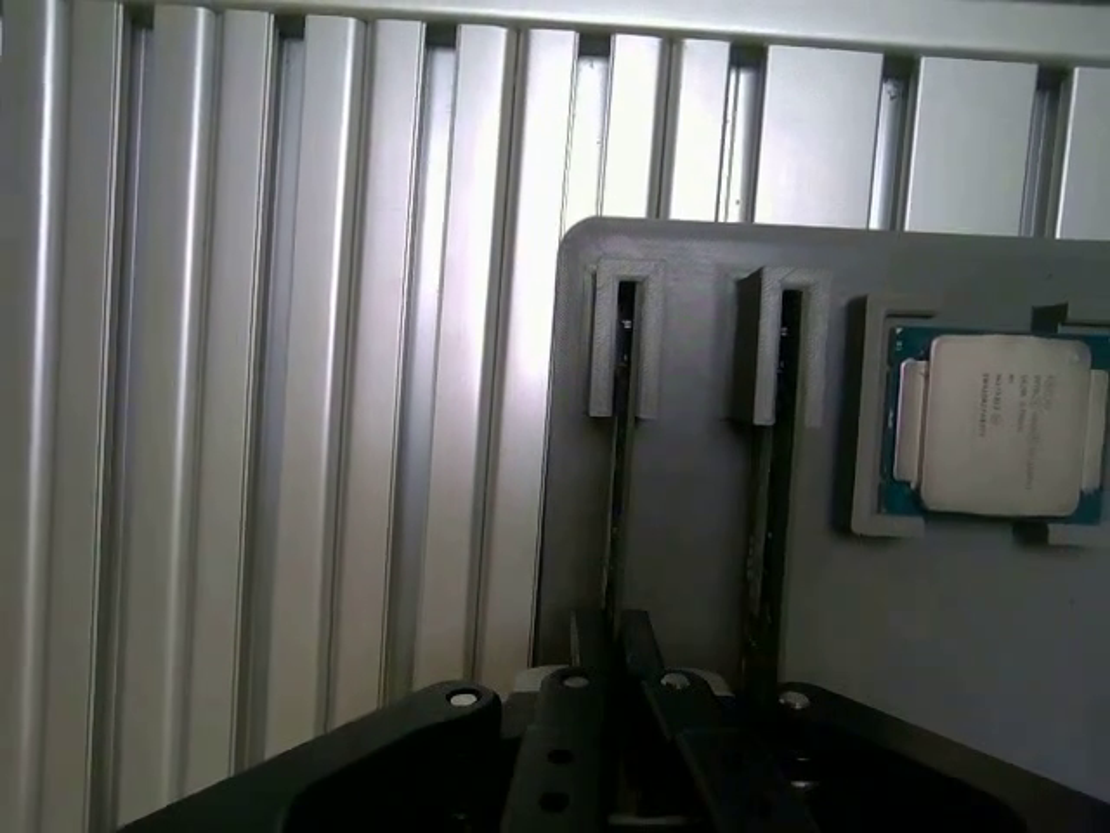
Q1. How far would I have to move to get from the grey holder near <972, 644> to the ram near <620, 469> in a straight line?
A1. Around 0.103 m.

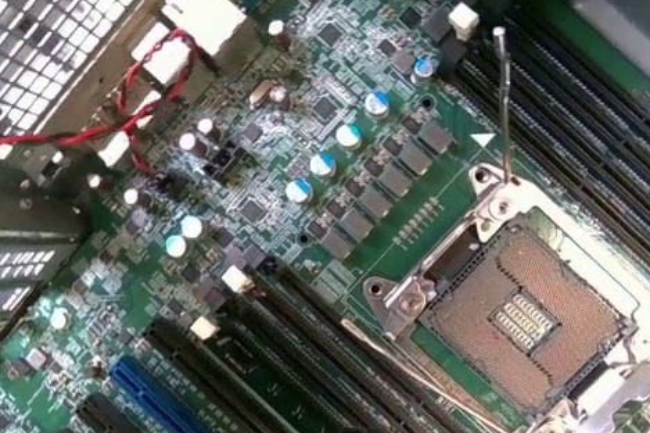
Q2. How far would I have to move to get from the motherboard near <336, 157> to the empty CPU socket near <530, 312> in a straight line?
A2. Around 0.090 m.

